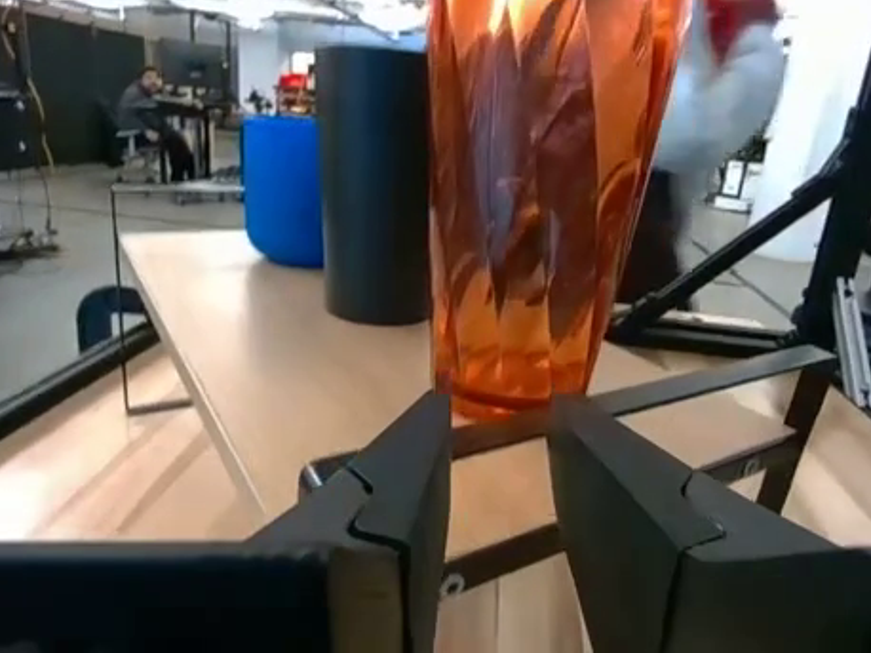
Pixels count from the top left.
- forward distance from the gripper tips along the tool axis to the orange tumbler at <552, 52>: 93 mm
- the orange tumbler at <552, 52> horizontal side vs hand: right
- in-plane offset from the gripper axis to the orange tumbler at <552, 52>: 18 mm to the right and 66 mm up
